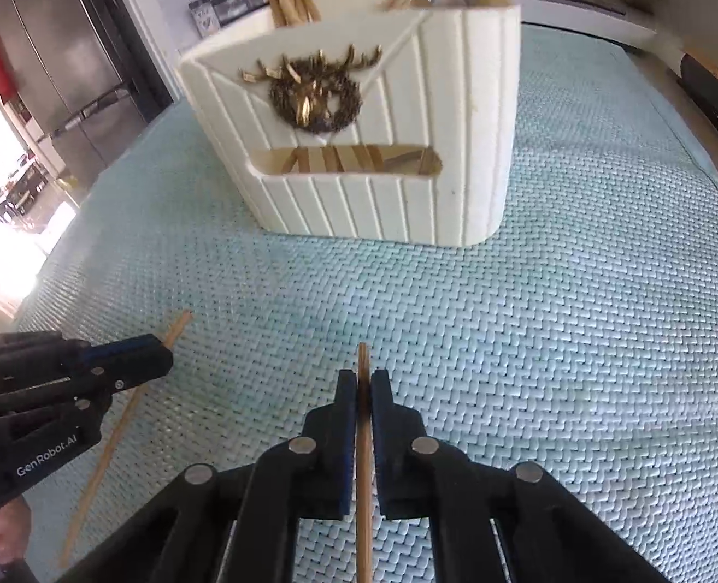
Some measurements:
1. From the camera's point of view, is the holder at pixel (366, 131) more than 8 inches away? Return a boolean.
false
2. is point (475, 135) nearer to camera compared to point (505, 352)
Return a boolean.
true
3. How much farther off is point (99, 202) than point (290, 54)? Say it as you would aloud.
nine inches
